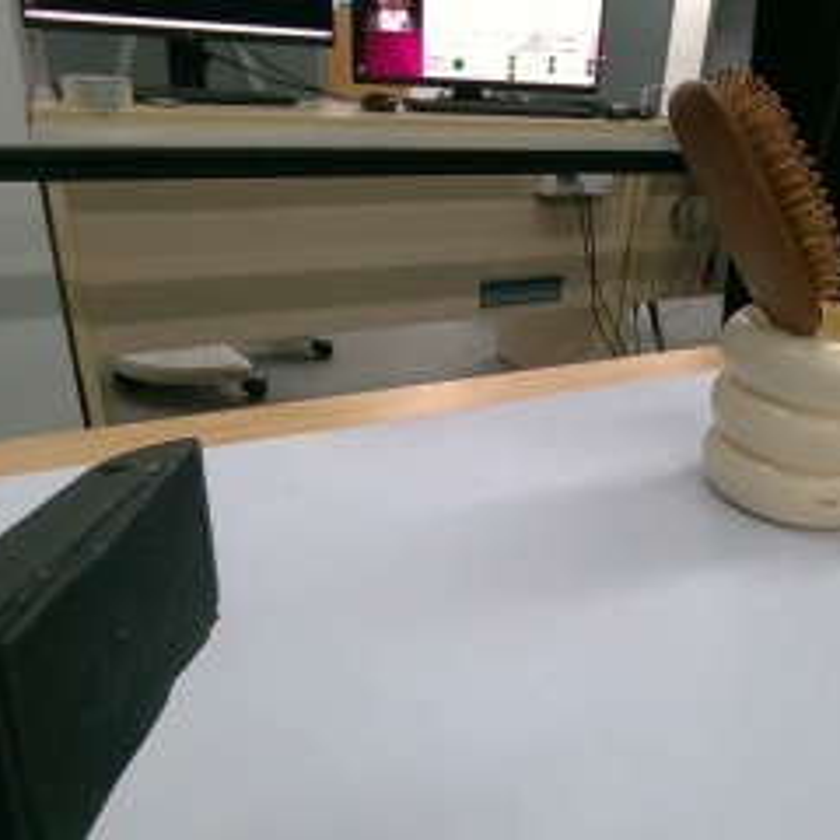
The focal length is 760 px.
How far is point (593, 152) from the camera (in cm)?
128.7
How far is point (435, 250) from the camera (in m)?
1.585
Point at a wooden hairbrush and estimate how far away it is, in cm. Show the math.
Pixel: (757, 176)
Opposite edges: (711, 78), (821, 321)
Span in pixels = √((821 − 711)² + (321 − 78)²) = 267 px
Actual span ≈ 11.7 cm
Distance = focal length × actual span ÷ span in pixels = 760 × 11.7 ÷ 267 = 33.3 cm
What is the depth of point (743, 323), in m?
0.384
